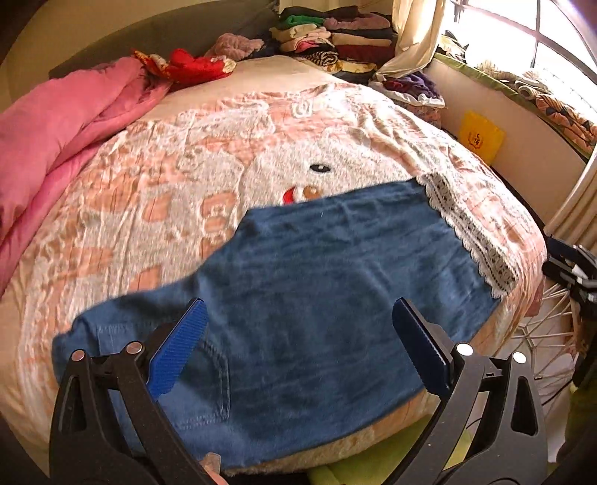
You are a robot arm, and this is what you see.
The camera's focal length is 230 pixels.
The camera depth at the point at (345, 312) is 19.2 cm.
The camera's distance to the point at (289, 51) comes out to 125.7 cm.
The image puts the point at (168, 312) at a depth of 16.7 cm.
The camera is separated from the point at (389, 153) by 36.2 cm.
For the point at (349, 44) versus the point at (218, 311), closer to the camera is the point at (218, 311).
